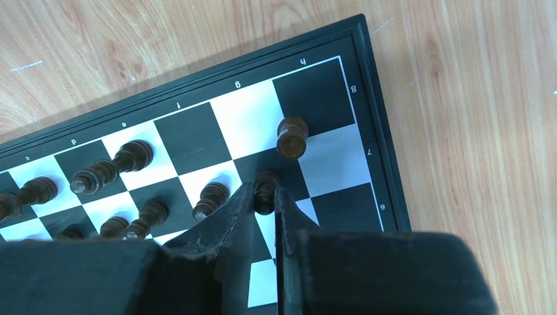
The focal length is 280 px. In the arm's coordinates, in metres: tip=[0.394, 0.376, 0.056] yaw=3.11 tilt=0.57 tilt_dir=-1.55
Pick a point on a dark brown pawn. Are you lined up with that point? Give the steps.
Dark brown pawn: at (215, 193)
Going straight down, the gripper lands at: (264, 189)
Offset right in the image: about -0.029 m
Offset up in the image: about -0.006 m
Image right, in the arm's axes = (cos(yaw), sin(yaw)) = (cos(3.11), sin(3.11)) = (-1.000, 0.032)
Image up, in the arm's axes = (-sin(yaw), cos(yaw)) = (-0.032, -1.000)
Move = offset right * image right + offset up * image up = -0.029 * (-1.000, 0.032) + (-0.006) * (-0.032, -1.000) = (0.029, 0.005) m
Goal = tip + move = (0.394, 0.376) + (0.029, 0.005) = (0.423, 0.381) m
Length of the move = sqrt(0.029^2 + 0.005^2) = 0.029 m
Lined up (within 0.02 m)? 0.029 >= 0.02, so no
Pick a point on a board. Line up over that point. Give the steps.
Board: at (205, 118)
Going straight down, the gripper lands at: (264, 189)
Offset right in the image: about -0.033 m
Offset up in the image: about 0.036 m
Image right, in the arm's axes = (cos(yaw), sin(yaw)) = (cos(3.11), sin(3.11)) = (-1.000, 0.032)
Image up, in the arm's axes = (-sin(yaw), cos(yaw)) = (-0.032, -1.000)
Move = offset right * image right + offset up * image up = -0.033 * (-1.000, 0.032) + 0.036 * (-0.032, -1.000) = (0.032, -0.037) m
Goal = tip + move = (0.394, 0.376) + (0.032, -0.037) = (0.426, 0.339) m
Length of the move = sqrt(0.032^2 + (-0.037)^2) = 0.049 m
Lined up before moving (within 0.02 m)? 0.049 >= 0.02, so no
